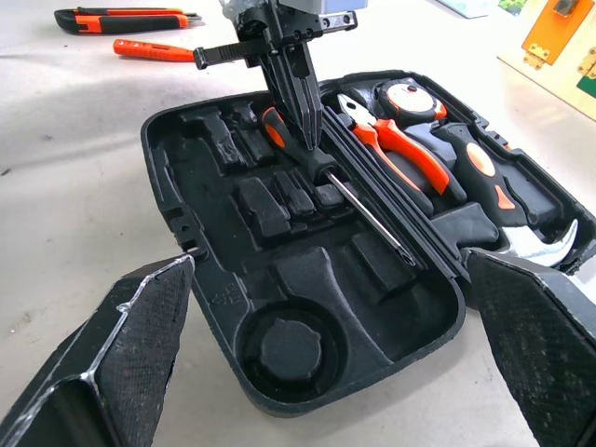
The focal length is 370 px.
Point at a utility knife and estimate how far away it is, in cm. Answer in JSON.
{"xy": [121, 19], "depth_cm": 39.3}
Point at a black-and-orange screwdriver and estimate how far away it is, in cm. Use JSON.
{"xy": [369, 214], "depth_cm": 24.2}
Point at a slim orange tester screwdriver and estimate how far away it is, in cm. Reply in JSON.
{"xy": [153, 50], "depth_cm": 36.2}
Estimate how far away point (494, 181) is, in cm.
26.6
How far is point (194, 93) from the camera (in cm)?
34.4
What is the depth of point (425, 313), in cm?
21.1
